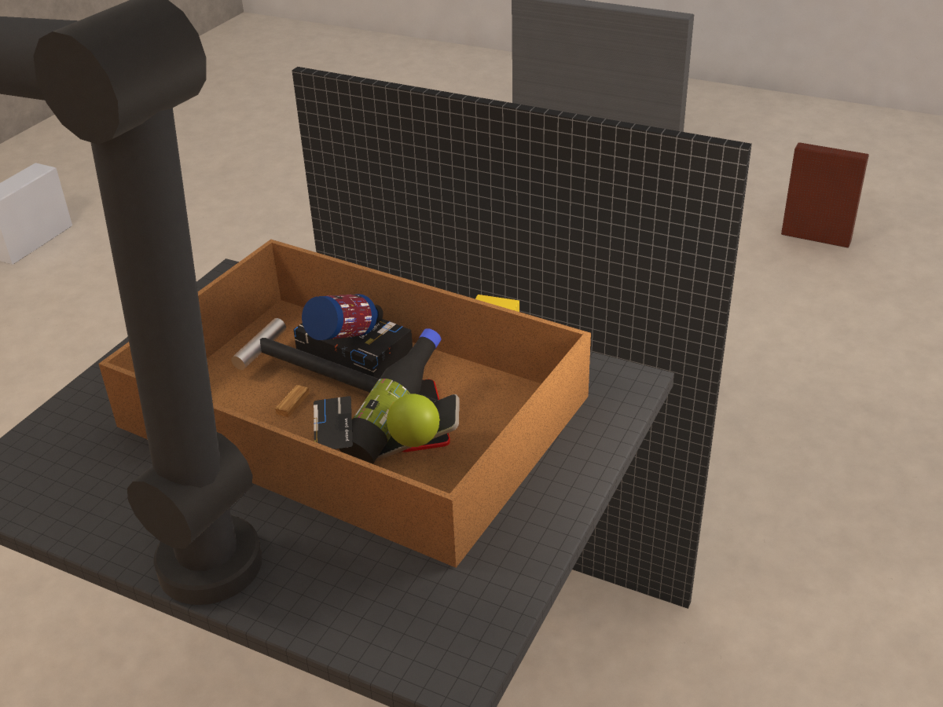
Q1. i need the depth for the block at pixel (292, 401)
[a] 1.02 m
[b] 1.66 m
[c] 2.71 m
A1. [b]

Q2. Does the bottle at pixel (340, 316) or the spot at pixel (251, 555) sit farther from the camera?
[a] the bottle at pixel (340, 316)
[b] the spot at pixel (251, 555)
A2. [a]

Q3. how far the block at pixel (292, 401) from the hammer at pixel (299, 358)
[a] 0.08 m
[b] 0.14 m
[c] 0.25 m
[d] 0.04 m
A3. [a]

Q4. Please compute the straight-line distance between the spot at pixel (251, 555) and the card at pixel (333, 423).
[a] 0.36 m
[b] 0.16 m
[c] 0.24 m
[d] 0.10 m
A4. [c]

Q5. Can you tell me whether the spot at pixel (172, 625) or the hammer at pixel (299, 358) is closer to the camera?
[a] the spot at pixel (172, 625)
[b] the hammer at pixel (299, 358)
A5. [b]

